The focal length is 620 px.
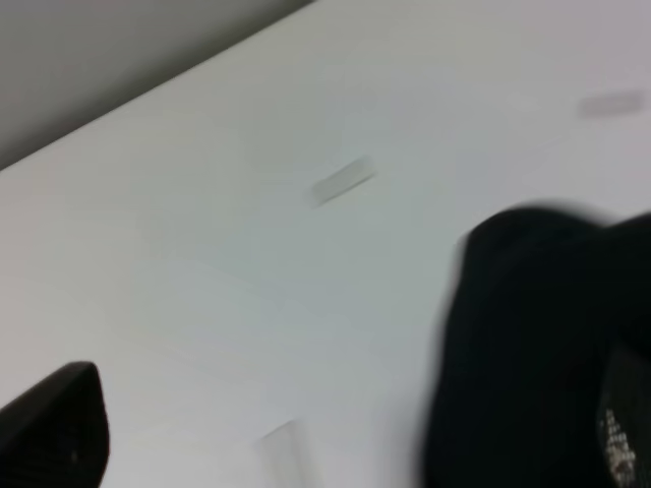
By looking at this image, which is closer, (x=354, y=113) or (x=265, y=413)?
(x=265, y=413)

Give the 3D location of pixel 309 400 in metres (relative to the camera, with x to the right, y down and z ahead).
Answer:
(-0.006, 0.067, 0.260)

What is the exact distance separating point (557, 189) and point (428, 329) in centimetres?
8.9

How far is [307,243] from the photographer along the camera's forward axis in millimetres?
302

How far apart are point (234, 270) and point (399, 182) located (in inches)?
3.64

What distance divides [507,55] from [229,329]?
20.4 centimetres

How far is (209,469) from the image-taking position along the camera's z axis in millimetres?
253

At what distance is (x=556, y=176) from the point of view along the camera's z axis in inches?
11.32

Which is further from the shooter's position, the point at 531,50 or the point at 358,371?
the point at 531,50

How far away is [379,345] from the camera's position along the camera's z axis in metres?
0.265

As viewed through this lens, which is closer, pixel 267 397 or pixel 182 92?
pixel 267 397

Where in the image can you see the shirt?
(530,336)

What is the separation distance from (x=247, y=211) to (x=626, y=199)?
0.178m

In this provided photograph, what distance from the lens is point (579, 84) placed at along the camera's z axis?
0.311 metres

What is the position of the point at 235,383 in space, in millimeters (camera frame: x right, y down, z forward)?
(-39, 63, 273)

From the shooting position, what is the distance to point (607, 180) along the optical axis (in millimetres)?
281

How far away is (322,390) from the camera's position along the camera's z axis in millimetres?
261

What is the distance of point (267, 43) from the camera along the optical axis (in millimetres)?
378
